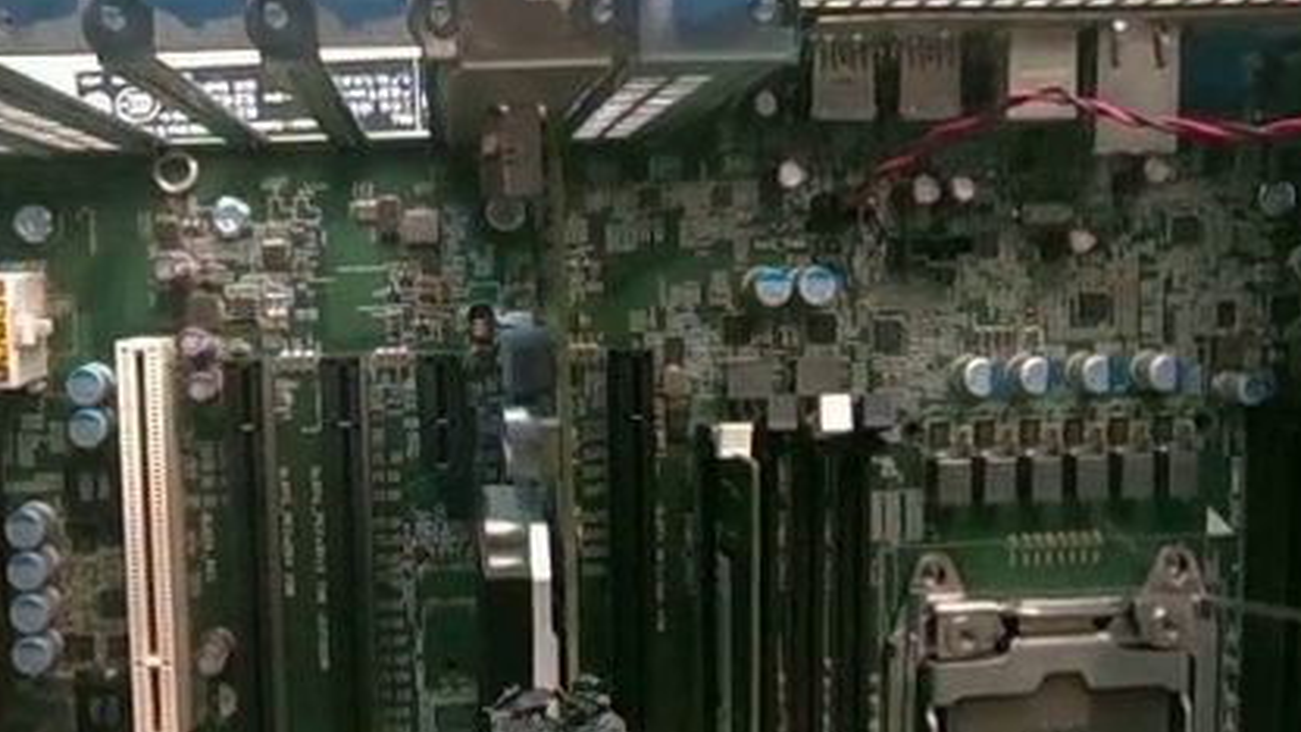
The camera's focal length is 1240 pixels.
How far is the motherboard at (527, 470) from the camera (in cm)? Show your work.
True size ≈ 27.4 cm
Edge pixels: (5, 443), (1245, 509)
Size in pixels = sqrt((1245 - 5)^2 + (509 - 443)^2) = 1242 px
Distance = focal length * true size / size in pixels = 1240 * 27.4 / 1242 = 27.4 cm
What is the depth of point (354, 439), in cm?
26.4
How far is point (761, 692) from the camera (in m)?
0.269
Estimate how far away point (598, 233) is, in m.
0.266
